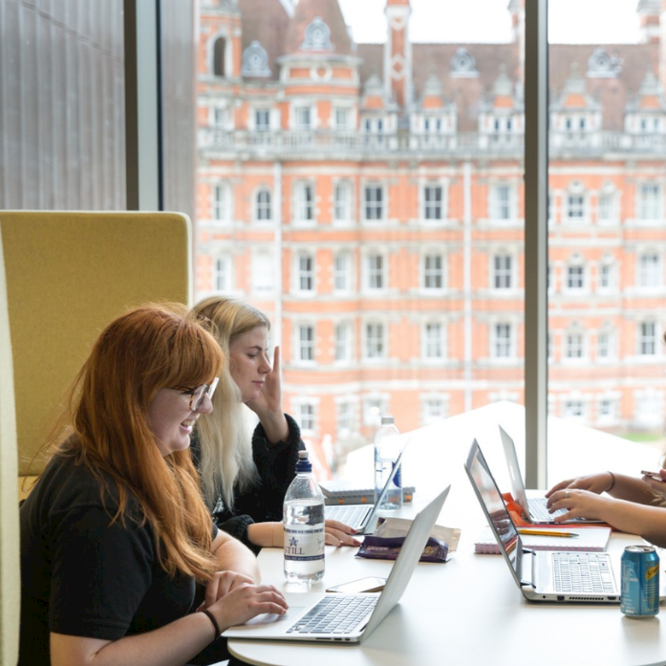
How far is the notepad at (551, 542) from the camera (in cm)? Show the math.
Endpoints: (475, 541), (608, 539)
Actual size ≈ 26.3 cm
Apparent size = sqrt((608 - 475)^2 + (541 - 539)^2) = 133 px
Focal length ≈ 990 px
Distance = focal length * actual size / apparent size = 990 * 26.3 / 133 = 195.8 cm
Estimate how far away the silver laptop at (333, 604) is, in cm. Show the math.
Endpoints: (226, 632), (451, 486)
Actual size ≈ 39.8 cm
Apparent size = sqrt((451 - 226)^2 + (632 - 486)^2) = 268 px
Distance = focal length * actual size / apparent size = 990 * 39.8 / 268 = 147.0 cm
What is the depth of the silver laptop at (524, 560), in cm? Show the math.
Endpoints: (464, 464), (619, 601)
Actual size ≈ 35.3 cm
Apparent size = sqrt((619 - 464)^2 + (601 - 464)^2) = 207 px
Distance = focal length * actual size / apparent size = 990 * 35.3 / 207 = 168.8 cm
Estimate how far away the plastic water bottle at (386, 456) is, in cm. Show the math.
Endpoints: (387, 416), (388, 509)
Actual size ≈ 24.9 cm
Apparent size = sqrt((388 - 387)^2 + (509 - 416)^2) = 93 px
Distance = focal length * actual size / apparent size = 990 * 24.9 / 93 = 265.1 cm
